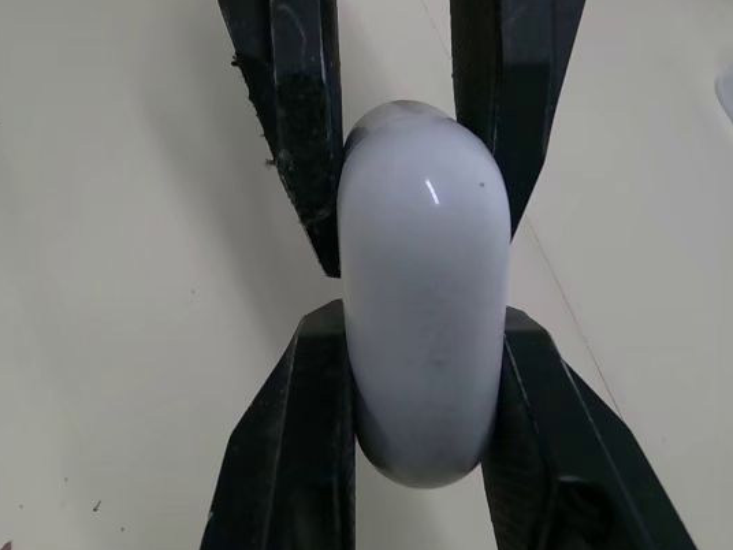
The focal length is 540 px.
Depth of the spot at 367,372 from the viewer? Report lengths in inches. Use a full sentence.
Answer: Seen from the camera, the spot at 367,372 lies at a depth of 2.7 in.
Does the spot at 514,424 fall at a range of less than 1 in from the camera? Write 1 for yes and 0 for no.
Answer: 0
Please tell me the depth of the spot at 471,296 as seen from the camera. Report lengths in inches. Use a full sentence.
Answer: Measured from the camera, the spot at 471,296 is 2.4 in away.
Identify whichever of the spot at 36,516 and the spot at 467,240 lies farther from the camera. Use a full sentence.
Answer: Seen from the camera, of the spot at 36,516 and the spot at 467,240 the further one is the spot at 36,516.
Along the viewing direction, how far away is the spot at 451,168? Report lengths in inches. Use a full sentence.
Answer: The distance from the camera to the spot at 451,168 is 2.4 in.
Distance from the spot at 367,372 to the spot at 514,424? Report lengths in inches. Use a full sentence.
Answer: The direct distance between the spot at 514,424 and the spot at 367,372 works out to 0.8 in.
depth of the spot at 320,210
Report lengths in inches. Use a full sentence.
Answer: From the viewpoint of this photo, the spot at 320,210 is 3.0 in away.
